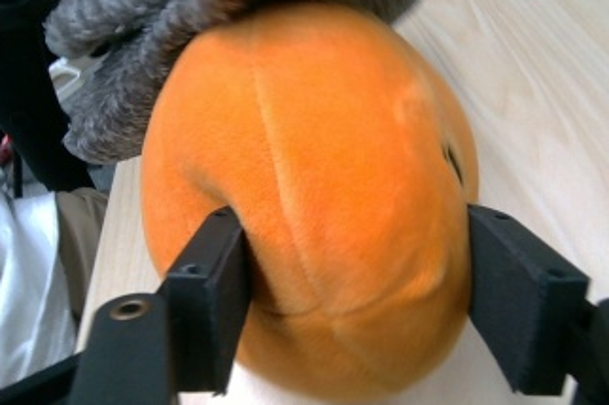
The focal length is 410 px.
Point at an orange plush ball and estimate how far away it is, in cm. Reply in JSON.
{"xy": [313, 193], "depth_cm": 8.0}
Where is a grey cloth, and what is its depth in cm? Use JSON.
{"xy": [152, 33], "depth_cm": 13.6}
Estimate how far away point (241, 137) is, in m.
0.084
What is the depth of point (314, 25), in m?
0.094
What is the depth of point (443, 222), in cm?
8.6
